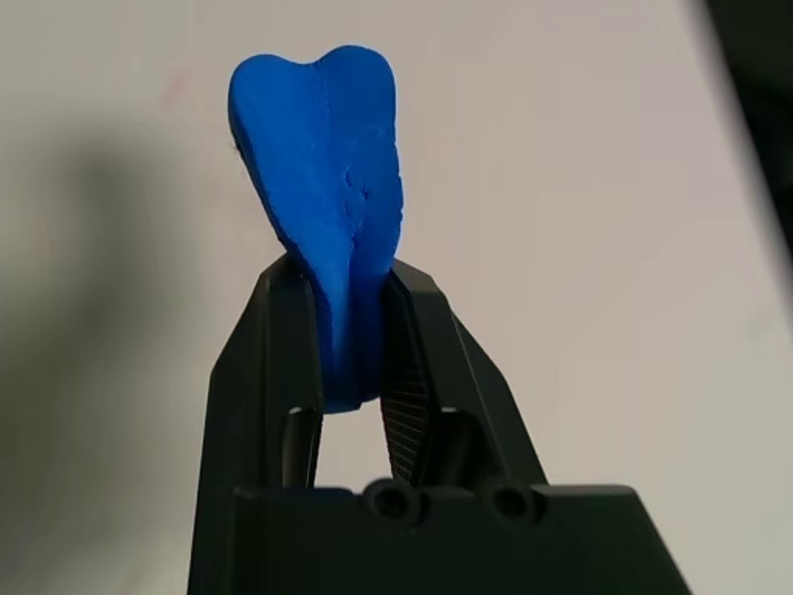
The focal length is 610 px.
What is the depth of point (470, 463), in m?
0.09
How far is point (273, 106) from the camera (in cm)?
11.6
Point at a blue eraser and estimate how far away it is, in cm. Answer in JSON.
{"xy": [311, 123], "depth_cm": 11.7}
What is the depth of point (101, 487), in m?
0.20
